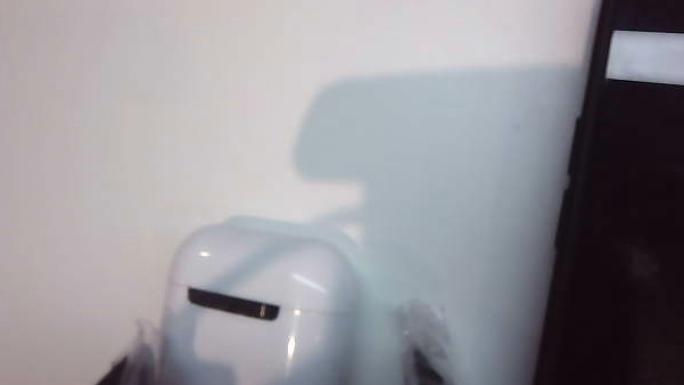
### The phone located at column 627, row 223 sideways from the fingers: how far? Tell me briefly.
Looks like 6.1 cm right.

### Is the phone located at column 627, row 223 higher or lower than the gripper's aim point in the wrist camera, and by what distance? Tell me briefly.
2.3 cm up in the wrist view.

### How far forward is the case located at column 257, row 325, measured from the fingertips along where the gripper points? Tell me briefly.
0.7 cm in the pointing direction.

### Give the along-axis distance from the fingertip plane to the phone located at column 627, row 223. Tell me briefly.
1.0 cm in the pointing direction.

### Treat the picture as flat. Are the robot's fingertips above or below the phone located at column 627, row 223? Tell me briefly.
In the picture, the robot's fingertips are below the phone located at column 627, row 223.

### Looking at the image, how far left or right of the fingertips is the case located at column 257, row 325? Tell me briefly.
0.5 cm left, more or less.

